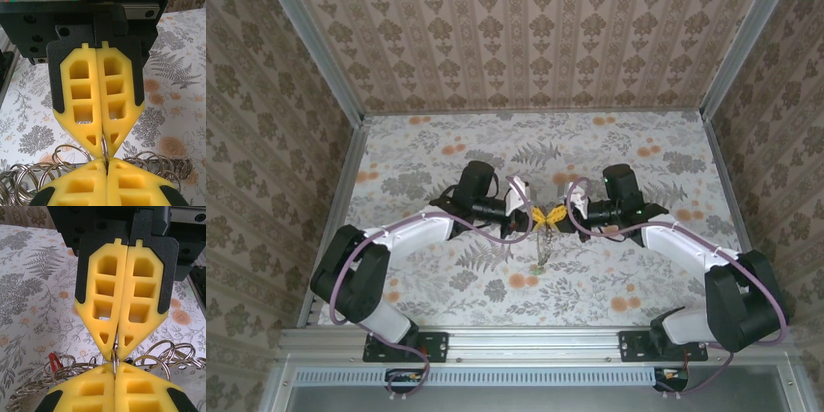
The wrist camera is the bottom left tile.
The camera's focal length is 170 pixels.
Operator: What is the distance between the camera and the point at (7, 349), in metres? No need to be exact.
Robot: Estimated at 0.27 metres.
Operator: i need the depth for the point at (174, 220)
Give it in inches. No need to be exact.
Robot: That's 4 inches.
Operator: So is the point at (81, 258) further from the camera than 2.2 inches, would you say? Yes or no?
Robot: Yes.
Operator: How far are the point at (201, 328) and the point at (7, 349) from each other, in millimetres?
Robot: Close to 349 millimetres.
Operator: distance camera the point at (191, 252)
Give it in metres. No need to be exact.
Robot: Maybe 0.12 metres.
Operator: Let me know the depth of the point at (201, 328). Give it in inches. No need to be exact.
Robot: 13 inches or so.
